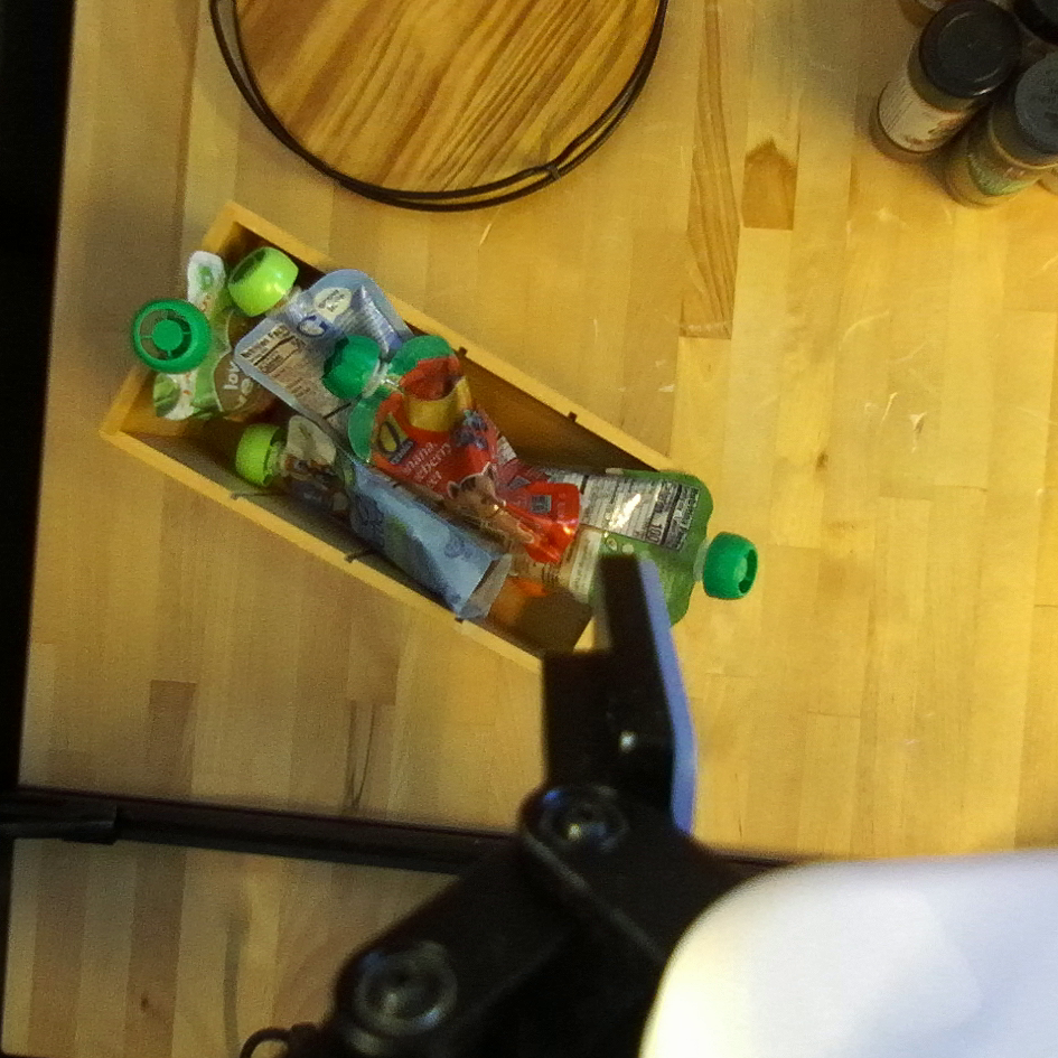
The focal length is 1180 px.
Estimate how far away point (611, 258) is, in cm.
64.6
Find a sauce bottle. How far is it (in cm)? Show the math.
Location: (967, 53)
Opposite edges: (911, 51), (976, 109)
Span in the image = sqrt((976 - 911)^2 + (109 - 51)^2) = 87 px
Real span ≈ 3.9 cm
Depth = focal length * real span / span in the image = 1180 * 3.9 / 87 = 52.9 cm
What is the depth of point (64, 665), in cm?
67.9
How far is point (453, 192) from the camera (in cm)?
62.9
